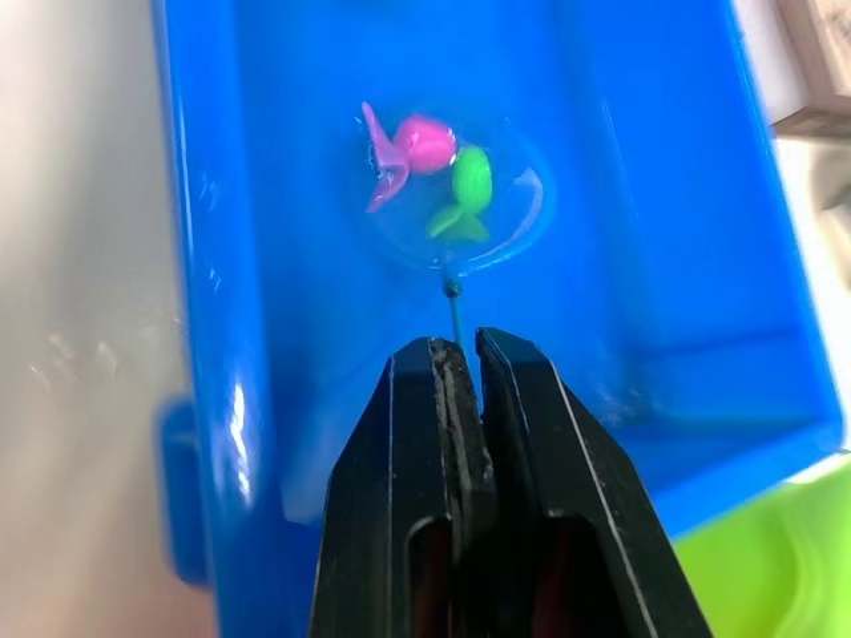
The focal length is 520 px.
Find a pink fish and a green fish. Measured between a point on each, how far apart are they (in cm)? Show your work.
Pink fish: pixel (419, 142), depth ≈ 16.3 cm
Green fish: pixel (467, 178), depth ≈ 16.8 cm
Gap across the image ≈ 1.8 cm
Depth gap = 16.8 − 16.3 = 0.5 cm
Straight-line distance = √(gap across the image² + depth gap²) = √(1.8² + 0.5²) = 1.9 cm
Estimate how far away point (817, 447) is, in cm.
16.2
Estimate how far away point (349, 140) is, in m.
0.167
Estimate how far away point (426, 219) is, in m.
0.170
